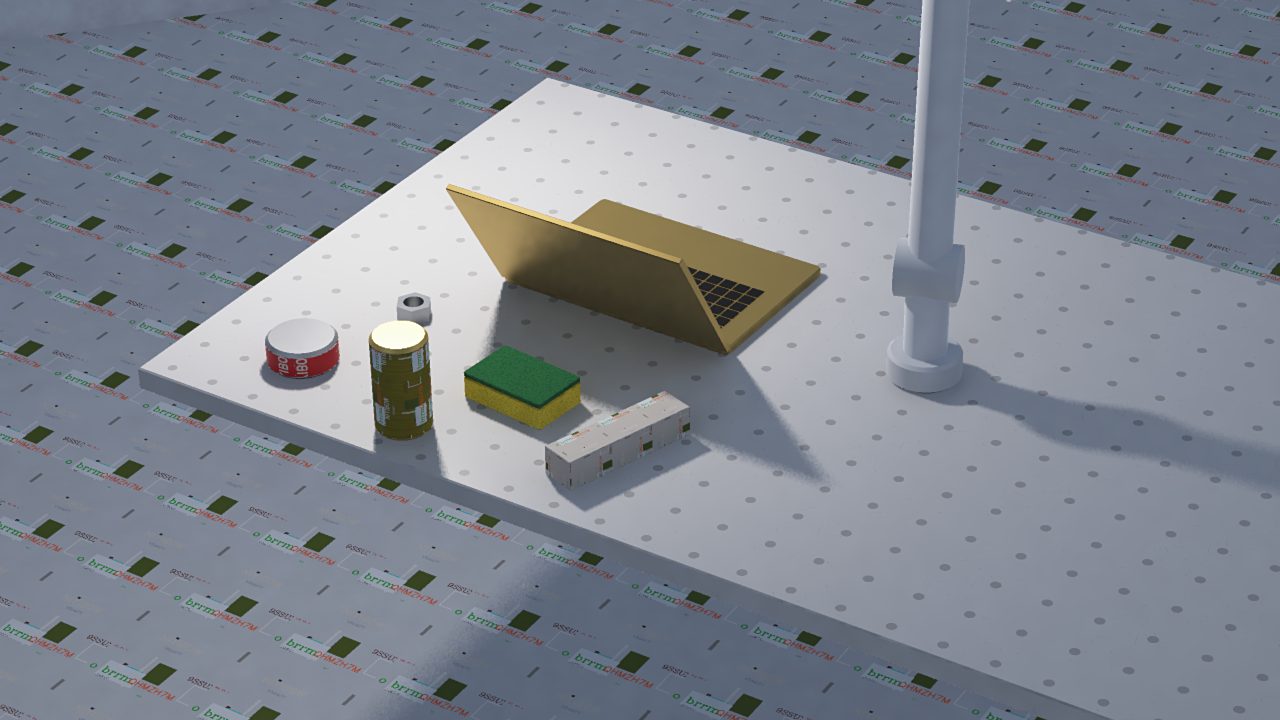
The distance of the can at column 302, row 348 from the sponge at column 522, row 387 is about 0.3 meters.
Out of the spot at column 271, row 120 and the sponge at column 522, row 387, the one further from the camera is the spot at column 271, row 120.
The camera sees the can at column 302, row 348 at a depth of 3.5 meters.
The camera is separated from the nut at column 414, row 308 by 3.6 meters.
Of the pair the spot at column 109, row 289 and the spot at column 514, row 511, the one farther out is the spot at column 109, row 289.
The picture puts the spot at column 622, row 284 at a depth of 3.5 meters.
